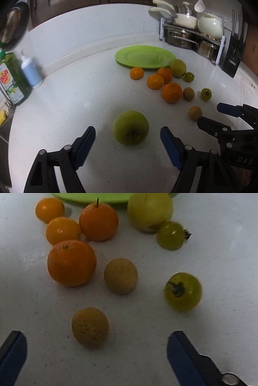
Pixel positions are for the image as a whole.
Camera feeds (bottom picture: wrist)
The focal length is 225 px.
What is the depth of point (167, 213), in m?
0.215
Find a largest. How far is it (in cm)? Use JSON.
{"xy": [72, 263], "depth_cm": 17.7}
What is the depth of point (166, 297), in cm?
16.8
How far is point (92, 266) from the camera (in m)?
0.185
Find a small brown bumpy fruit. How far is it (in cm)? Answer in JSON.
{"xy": [90, 327], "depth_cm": 14.5}
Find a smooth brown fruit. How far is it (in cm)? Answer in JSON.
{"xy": [120, 276], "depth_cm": 17.5}
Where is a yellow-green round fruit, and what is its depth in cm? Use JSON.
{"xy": [149, 208], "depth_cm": 21.0}
